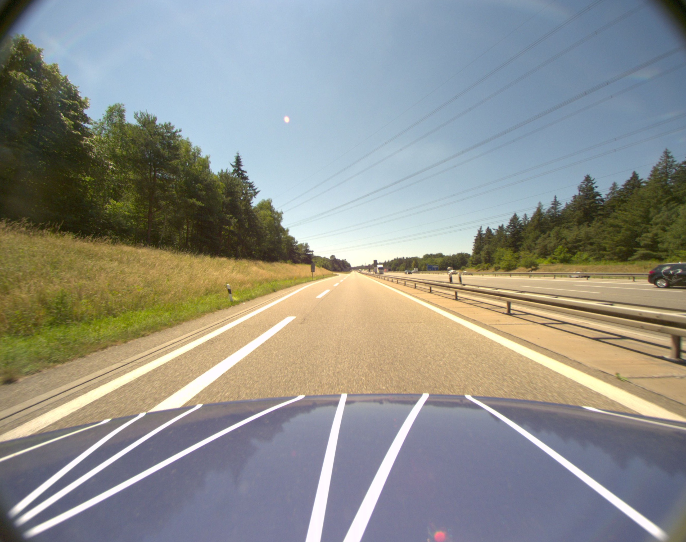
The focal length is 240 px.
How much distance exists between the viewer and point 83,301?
7.01m

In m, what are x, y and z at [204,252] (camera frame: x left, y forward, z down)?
(17.79, 30.61, -2.71)

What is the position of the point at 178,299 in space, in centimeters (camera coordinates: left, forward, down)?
(704, 1022, 111)

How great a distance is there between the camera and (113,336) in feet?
19.8

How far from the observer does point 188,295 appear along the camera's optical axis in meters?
11.5

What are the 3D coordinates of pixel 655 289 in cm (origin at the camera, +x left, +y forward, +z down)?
(-1839, 1424, 94)

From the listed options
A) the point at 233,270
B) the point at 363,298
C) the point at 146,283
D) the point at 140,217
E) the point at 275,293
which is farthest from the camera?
the point at 140,217

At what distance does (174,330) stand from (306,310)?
187 inches

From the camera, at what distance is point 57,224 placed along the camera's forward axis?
52.7 ft

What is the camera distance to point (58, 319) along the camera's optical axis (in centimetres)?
615

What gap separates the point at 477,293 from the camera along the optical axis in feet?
29.3

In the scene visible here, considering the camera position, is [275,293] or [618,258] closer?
[275,293]

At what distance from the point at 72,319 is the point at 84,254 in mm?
5952

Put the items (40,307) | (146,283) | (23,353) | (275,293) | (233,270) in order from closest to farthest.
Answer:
(23,353) → (40,307) → (146,283) → (275,293) → (233,270)

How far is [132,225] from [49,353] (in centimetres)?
2533

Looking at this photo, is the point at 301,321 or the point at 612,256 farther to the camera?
the point at 612,256

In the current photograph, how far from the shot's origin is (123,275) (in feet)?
33.7

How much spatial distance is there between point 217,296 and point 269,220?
4104 centimetres

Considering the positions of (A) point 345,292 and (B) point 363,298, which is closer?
(B) point 363,298

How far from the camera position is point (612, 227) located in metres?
67.8

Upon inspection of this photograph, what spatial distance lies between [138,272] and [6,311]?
19.5 ft

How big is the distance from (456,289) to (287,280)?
81.3 feet

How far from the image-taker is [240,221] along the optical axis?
36.8 metres
